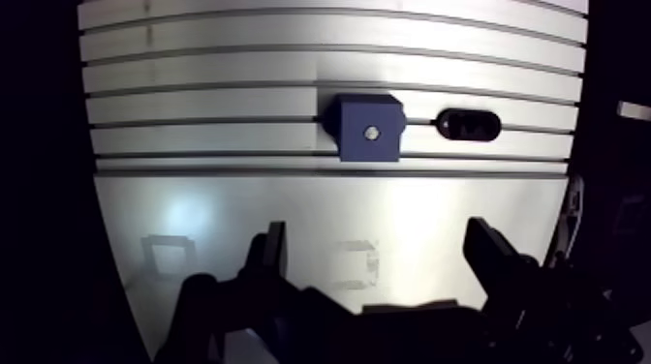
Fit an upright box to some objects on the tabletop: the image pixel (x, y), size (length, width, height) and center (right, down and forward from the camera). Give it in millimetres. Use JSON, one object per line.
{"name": "blue box", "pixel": [364, 127], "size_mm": [97, 80, 67], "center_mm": [48, -75, 476]}
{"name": "black oval object", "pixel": [454, 124], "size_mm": [99, 42, 27], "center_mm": [207, -80, 502]}

